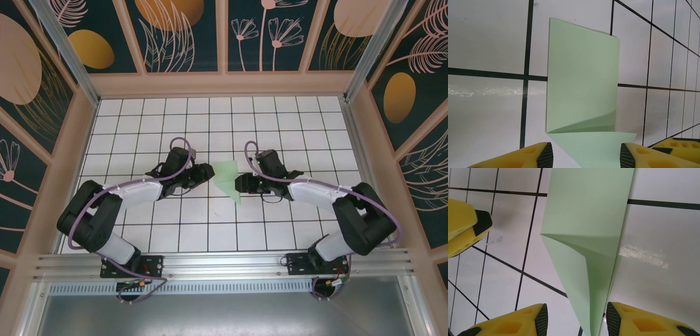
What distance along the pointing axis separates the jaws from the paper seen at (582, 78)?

The along-axis distance from the fingertips to the paper seen at (582, 78) works out to 8.9 cm.

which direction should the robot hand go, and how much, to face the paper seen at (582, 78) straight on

Lining up the fingers on the paper seen at (582, 78) means moving them 0.3 cm to the left and 0.5 cm up.

